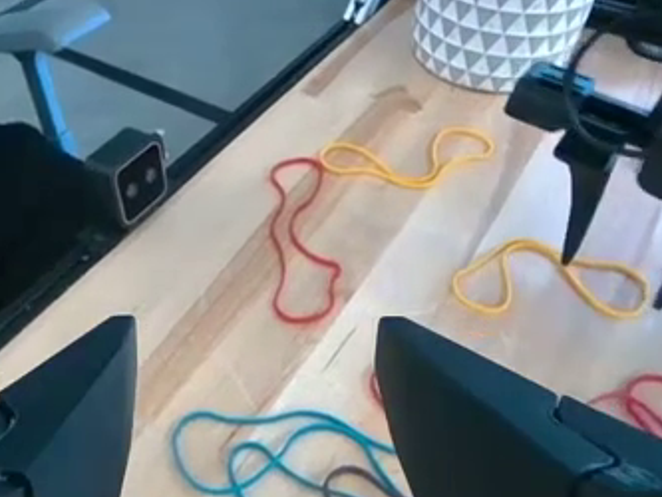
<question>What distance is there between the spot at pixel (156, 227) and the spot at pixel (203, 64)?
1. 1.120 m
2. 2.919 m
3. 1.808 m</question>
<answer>3.</answer>
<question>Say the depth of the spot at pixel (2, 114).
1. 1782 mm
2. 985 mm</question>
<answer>1.</answer>
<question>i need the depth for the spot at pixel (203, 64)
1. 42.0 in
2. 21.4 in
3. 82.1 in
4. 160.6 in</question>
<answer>3.</answer>
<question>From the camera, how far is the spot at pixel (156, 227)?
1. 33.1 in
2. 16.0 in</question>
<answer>2.</answer>
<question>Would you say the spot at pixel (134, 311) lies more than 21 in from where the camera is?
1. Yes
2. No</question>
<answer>2.</answer>
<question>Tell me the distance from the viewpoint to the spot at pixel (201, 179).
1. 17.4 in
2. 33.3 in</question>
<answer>1.</answer>
